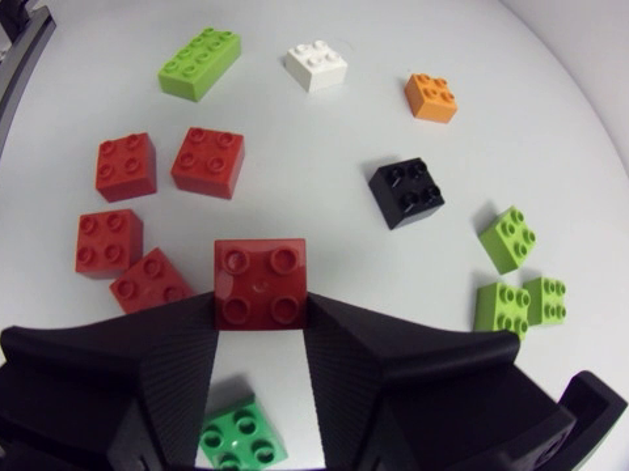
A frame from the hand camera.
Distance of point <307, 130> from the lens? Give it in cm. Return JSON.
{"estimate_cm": 18.0}
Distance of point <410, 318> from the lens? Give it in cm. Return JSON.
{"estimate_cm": 15.1}
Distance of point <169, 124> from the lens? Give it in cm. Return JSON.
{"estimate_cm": 16.5}
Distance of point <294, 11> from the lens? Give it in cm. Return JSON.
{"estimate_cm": 23.4}
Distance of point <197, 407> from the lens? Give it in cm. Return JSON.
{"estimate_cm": 7.3}
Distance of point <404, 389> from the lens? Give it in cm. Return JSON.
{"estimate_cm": 4.2}
